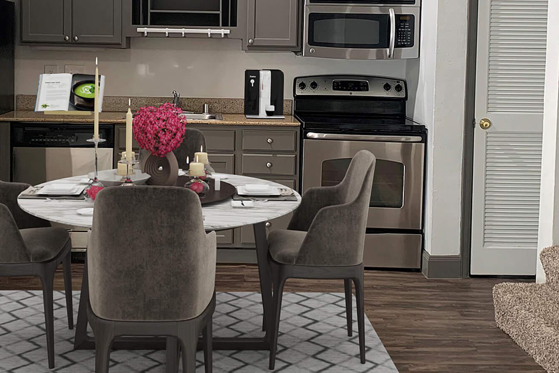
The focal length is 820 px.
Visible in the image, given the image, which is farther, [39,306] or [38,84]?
[38,84]

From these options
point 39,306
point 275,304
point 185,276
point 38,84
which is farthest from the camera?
point 38,84

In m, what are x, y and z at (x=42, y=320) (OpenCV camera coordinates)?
(-1.18, 0.66, 4.09)

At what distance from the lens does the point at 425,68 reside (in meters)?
5.27

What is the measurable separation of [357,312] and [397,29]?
90.6 inches

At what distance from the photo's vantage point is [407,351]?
3.83 meters

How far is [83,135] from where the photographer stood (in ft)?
16.9

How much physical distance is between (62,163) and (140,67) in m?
0.99

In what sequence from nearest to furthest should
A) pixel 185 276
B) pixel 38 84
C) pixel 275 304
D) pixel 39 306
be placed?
pixel 185 276 < pixel 275 304 < pixel 39 306 < pixel 38 84

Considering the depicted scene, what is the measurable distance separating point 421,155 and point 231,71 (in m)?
1.52

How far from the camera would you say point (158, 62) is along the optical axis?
5737mm

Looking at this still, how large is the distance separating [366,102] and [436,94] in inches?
32.8

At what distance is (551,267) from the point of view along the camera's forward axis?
3.88 meters

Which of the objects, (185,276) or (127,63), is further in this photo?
(127,63)

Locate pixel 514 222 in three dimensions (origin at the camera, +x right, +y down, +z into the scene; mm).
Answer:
(1457, 219, 5152)

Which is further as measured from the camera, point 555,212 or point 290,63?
point 290,63

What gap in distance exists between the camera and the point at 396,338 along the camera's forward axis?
4.01 m

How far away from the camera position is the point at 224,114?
5.76m

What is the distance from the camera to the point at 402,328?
4.16 meters

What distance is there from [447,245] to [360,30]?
1.49m

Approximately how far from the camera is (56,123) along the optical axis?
16.8ft

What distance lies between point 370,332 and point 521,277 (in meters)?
1.54

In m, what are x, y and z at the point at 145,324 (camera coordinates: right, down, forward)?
(-0.44, 0.45, 2.72)
